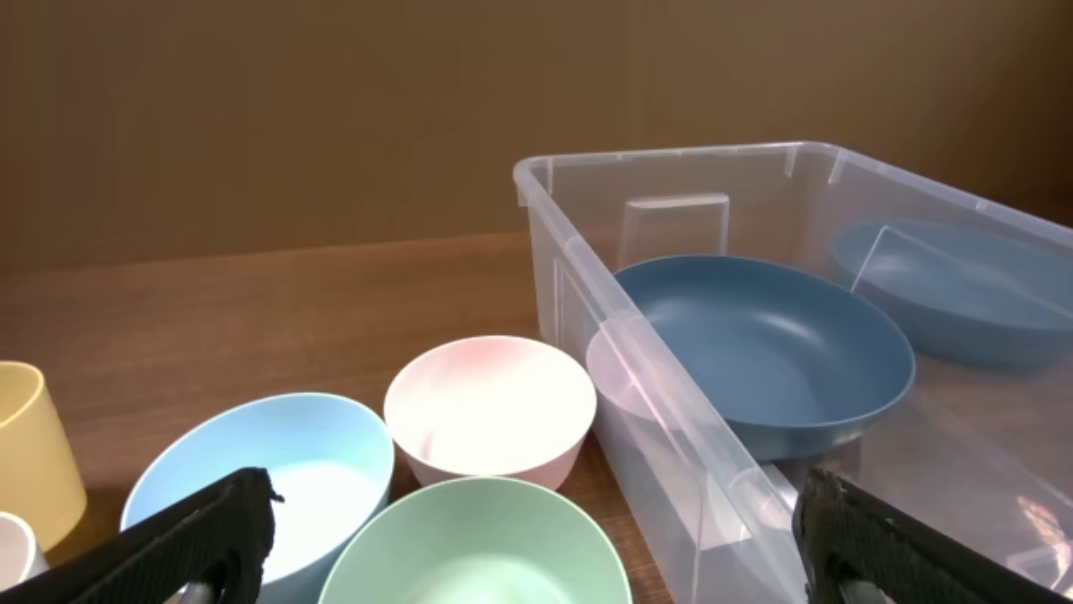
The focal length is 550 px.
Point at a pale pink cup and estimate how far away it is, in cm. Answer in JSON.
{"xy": [490, 403], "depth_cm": 35.8}
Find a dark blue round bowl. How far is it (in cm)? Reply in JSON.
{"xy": [795, 354], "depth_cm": 37.4}
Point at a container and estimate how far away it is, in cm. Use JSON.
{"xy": [963, 455], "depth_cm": 33.1}
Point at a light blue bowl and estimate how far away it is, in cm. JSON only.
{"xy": [307, 435], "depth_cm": 31.3}
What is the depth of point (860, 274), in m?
0.427
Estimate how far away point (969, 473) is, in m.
0.318
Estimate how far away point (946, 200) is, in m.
0.350
